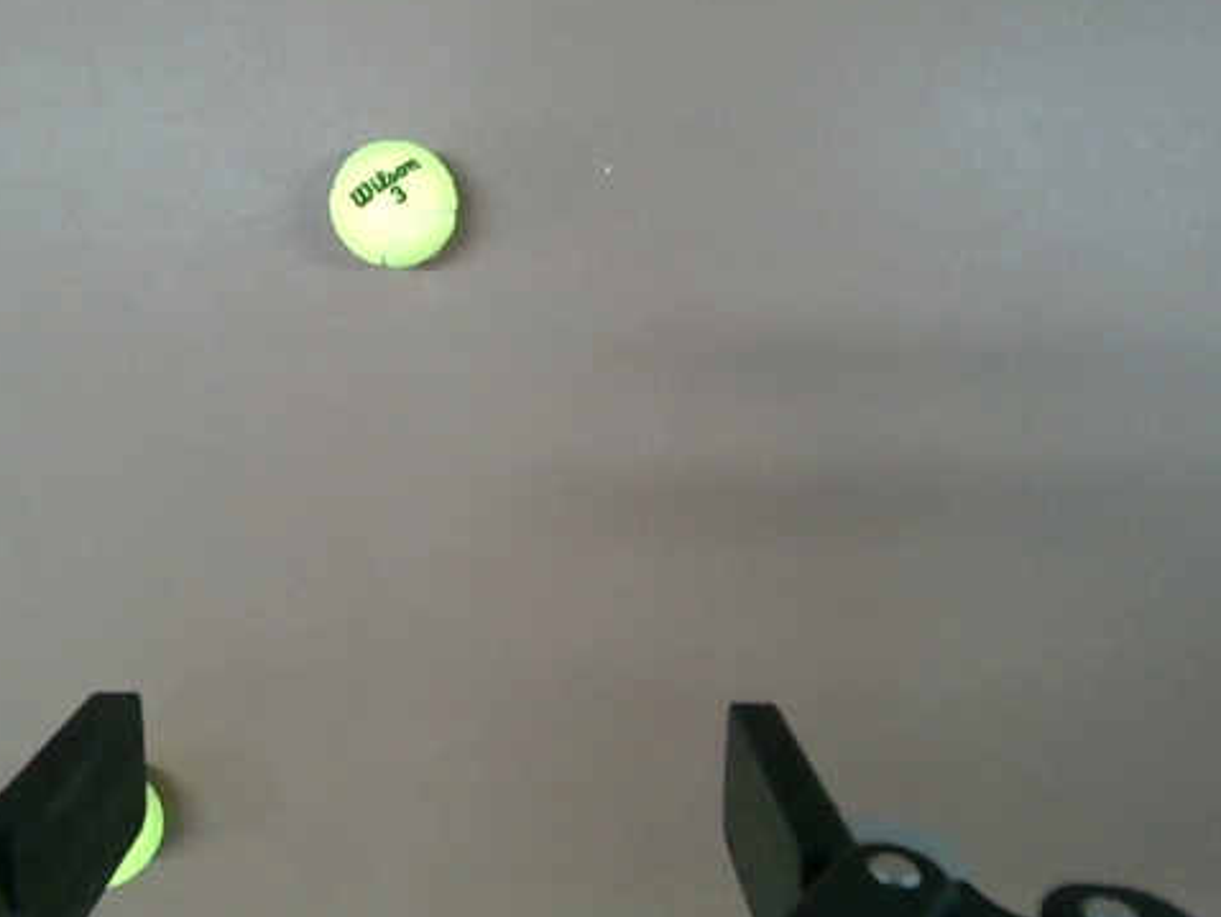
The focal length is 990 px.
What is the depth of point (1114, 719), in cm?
62.0
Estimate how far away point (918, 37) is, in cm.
55.9
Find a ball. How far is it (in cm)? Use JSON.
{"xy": [392, 192], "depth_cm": 51.8}
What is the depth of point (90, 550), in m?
0.61
